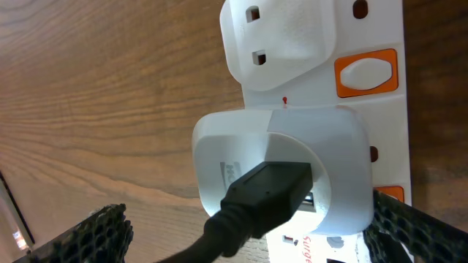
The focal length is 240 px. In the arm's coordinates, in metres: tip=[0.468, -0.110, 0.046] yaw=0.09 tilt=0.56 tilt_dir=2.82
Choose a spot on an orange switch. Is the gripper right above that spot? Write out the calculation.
Orange switch: at (360, 71)
Where the gripper would land: (278, 171)
Gap right in the picture ~ 0.039 m
Gap up in the picture ~ 0.057 m
Picture right, in the arm's axes = (cos(yaw), sin(yaw)) = (cos(0.09), sin(0.09)) = (0.996, 0.090)
Picture up, in the arm's axes = (-sin(yaw), cos(yaw)) = (-0.090, 0.996)
Move = gap right * picture right + gap up * picture up = 0.039 * (0.996, 0.090) + 0.057 * (-0.090, 0.996) = (0.034, 0.060) m
Target = tip + move = (0.468, -0.110) + (0.034, 0.060) = (0.502, -0.050) m
Length of the move = sqrt(0.034**2 + 0.060**2) = 0.069 m
Lined up (within 0.02 m)? 0.069 >= 0.02, so no
